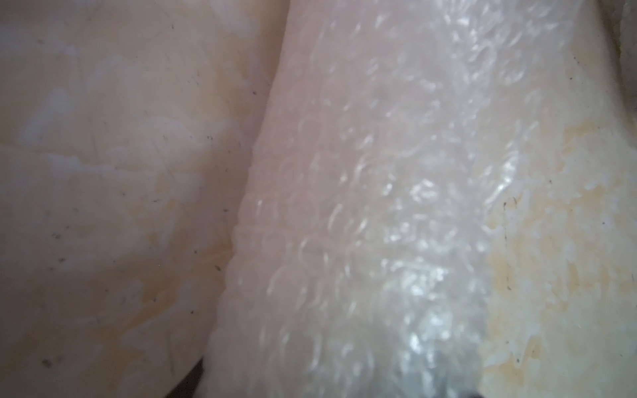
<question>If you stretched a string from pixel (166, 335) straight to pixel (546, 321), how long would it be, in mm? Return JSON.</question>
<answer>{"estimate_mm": 229}</answer>
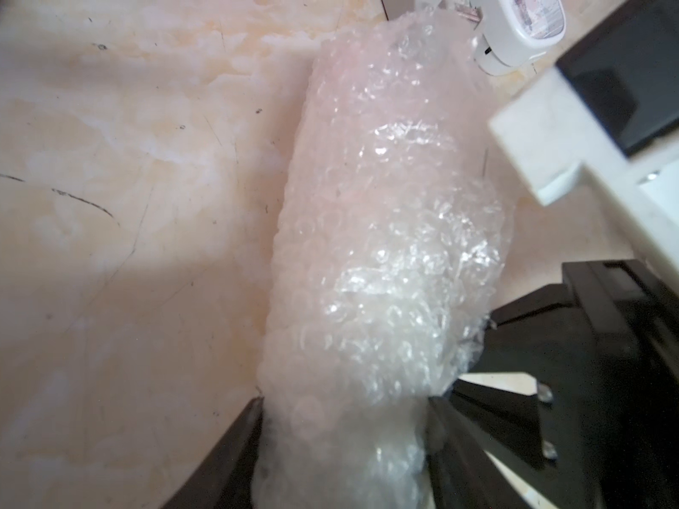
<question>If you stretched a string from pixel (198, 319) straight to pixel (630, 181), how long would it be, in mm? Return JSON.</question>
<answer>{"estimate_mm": 153}</answer>
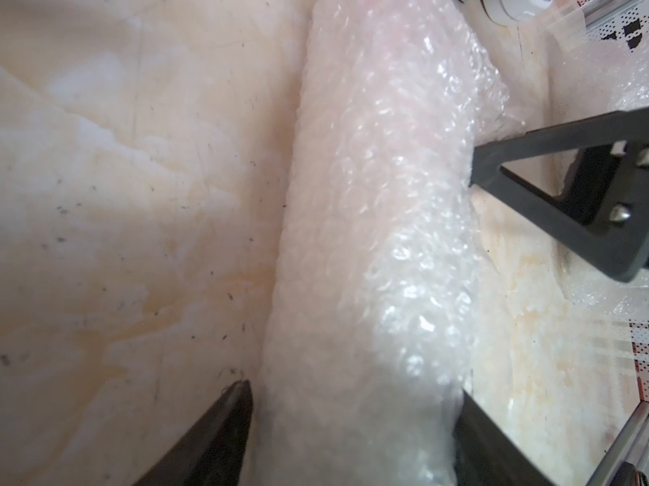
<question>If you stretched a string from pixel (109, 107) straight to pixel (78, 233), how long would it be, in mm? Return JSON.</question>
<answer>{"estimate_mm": 43}</answer>
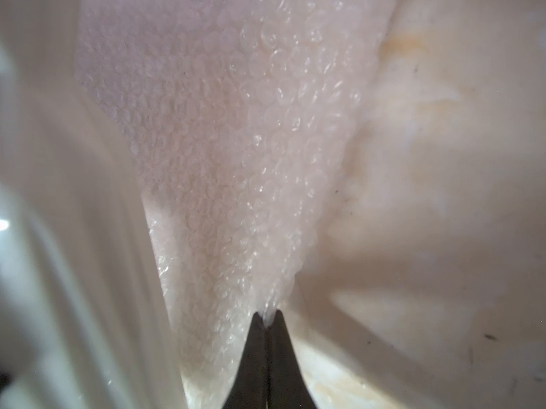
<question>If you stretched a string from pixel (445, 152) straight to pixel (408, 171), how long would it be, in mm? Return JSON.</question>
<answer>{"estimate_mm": 12}</answer>
